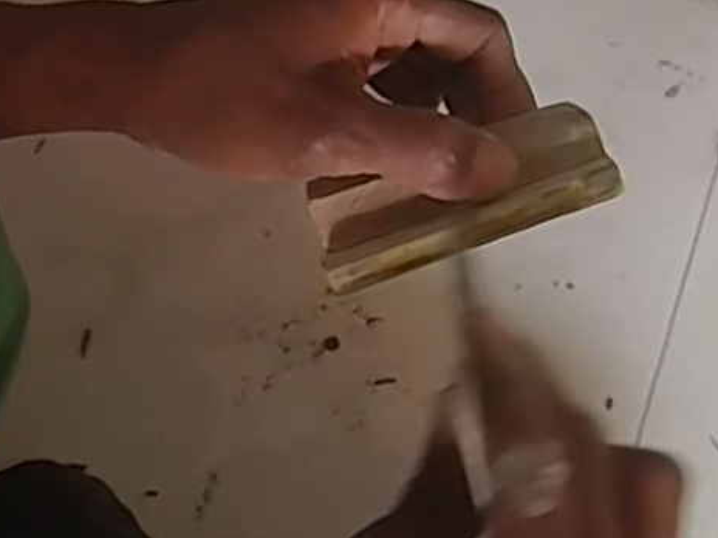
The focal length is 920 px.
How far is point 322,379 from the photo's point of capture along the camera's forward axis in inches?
24.90

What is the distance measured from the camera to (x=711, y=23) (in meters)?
0.71

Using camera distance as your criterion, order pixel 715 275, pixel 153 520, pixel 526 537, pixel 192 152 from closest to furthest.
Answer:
pixel 526 537 → pixel 192 152 → pixel 153 520 → pixel 715 275

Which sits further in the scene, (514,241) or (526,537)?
(514,241)

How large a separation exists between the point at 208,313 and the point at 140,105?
35.3 centimetres

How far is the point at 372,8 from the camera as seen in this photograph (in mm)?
301

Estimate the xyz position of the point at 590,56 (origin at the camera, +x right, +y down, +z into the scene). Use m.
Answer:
(0.172, -0.159, 0.698)

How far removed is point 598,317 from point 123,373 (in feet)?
1.09

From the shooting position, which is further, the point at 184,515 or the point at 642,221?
the point at 642,221

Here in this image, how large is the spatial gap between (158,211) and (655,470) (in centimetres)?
44.8

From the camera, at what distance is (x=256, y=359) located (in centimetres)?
63.4

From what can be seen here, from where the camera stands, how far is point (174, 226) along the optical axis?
0.64m

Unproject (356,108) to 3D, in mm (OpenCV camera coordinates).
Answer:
(-1, -52, 297)

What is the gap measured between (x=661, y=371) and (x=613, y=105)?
7.69 inches

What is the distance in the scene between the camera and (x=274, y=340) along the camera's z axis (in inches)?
25.07

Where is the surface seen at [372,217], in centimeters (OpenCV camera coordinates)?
(0.4, -1.8, 32.1)

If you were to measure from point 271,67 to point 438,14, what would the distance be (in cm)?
6.5

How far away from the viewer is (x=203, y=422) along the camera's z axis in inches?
24.55

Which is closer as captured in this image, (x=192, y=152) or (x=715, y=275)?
(x=192, y=152)

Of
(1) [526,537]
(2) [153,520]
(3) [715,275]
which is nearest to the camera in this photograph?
(1) [526,537]

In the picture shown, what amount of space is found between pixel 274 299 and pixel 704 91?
13.88 inches

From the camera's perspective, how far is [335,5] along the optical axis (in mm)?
300

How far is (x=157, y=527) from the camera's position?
0.60 m
